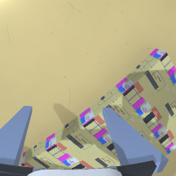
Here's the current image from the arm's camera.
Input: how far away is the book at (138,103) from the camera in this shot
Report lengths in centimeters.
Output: 18.7 centimeters
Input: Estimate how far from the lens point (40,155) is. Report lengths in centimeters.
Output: 19.3 centimeters
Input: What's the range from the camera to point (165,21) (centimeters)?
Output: 18.1 centimeters
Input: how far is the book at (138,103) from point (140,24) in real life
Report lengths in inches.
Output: 3.4 inches
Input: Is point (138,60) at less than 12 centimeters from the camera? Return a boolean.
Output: false
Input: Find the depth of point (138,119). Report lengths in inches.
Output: 7.7 inches
